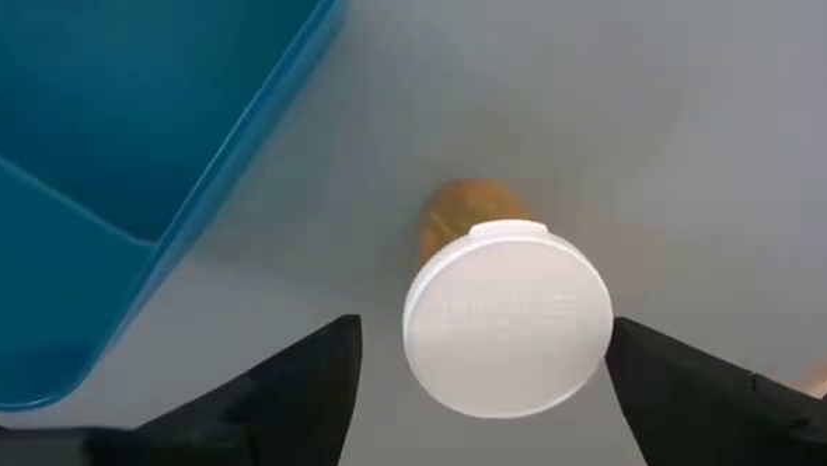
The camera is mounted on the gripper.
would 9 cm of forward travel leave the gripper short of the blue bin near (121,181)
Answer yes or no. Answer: no
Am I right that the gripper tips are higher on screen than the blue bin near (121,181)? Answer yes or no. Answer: No.
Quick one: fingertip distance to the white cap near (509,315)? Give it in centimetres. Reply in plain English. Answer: My estimate: 2.0 cm.
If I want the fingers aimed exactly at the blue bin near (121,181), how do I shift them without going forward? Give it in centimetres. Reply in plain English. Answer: 11.3 cm to the left and 2.9 cm up should do it.
